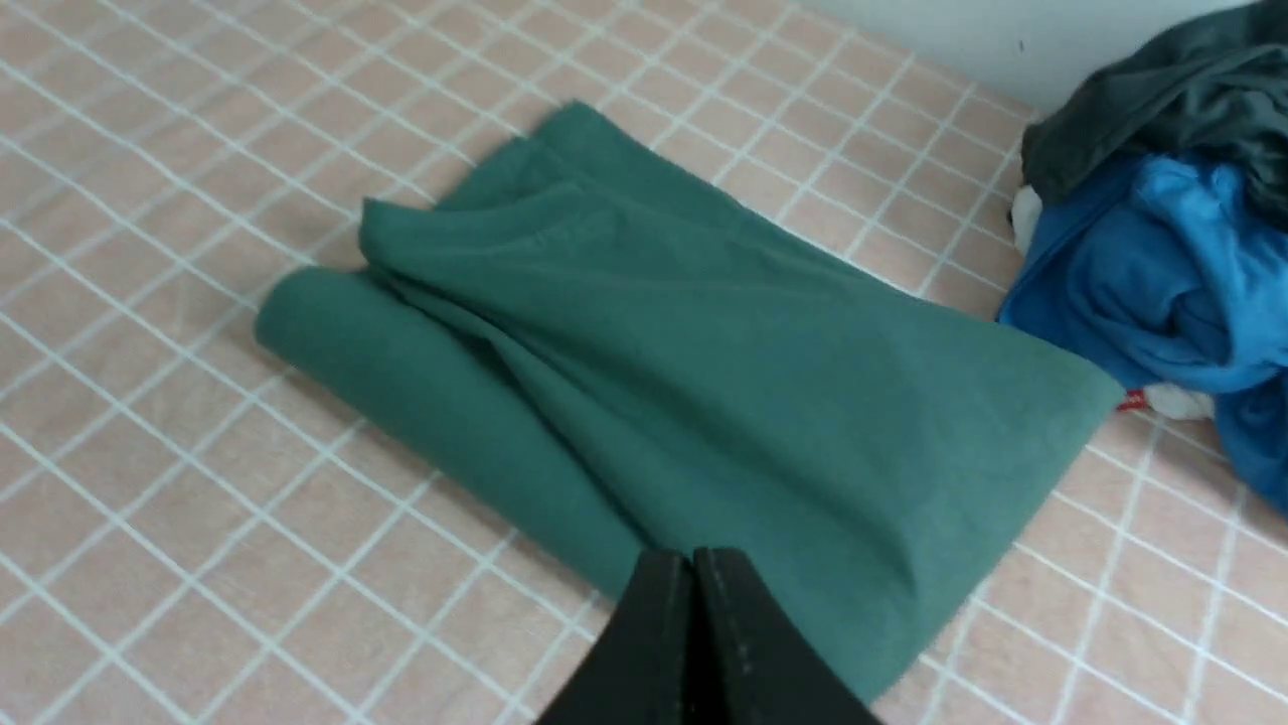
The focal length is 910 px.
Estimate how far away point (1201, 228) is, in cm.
41.0
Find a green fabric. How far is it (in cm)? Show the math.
Pixel: (672, 386)
Edges: (361, 229), (1000, 557)
Size in the image = sqrt((1000 - 361)^2 + (557 - 229)^2) = 718 px
Physical size: about 34.1 cm
Distance from the camera = focal length * physical size / size in the image = 910 * 34.1 / 718 = 43.2 cm
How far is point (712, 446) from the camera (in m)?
0.41
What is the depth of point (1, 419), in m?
0.44
